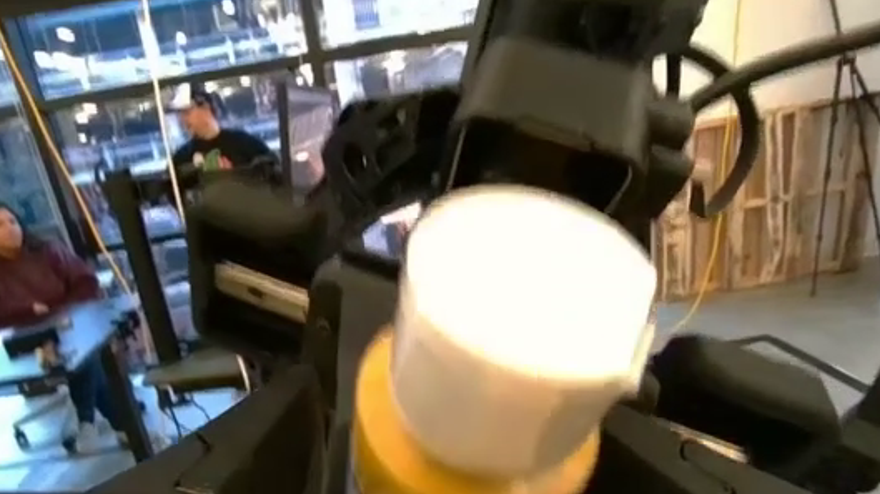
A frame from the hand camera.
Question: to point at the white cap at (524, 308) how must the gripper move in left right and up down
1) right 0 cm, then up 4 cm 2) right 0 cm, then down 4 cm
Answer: 1

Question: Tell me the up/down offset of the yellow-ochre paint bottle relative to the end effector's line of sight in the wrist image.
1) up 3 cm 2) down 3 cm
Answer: 1

